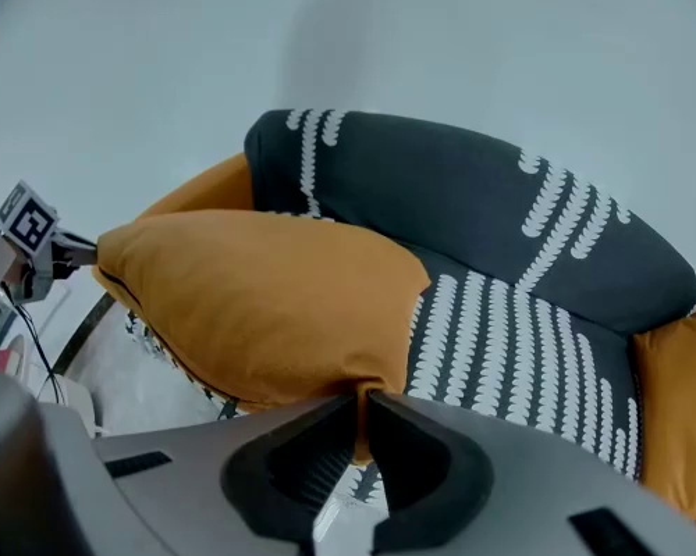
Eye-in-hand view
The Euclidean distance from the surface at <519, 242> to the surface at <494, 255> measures 7 cm.
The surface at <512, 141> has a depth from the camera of 34 cm.
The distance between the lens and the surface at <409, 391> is 31 cm.
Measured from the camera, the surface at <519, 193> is 35 cm away.
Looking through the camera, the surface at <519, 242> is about 39 cm away.
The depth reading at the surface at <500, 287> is 45 cm.
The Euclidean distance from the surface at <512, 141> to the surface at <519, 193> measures 12 cm.
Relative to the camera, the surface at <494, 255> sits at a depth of 44 cm.
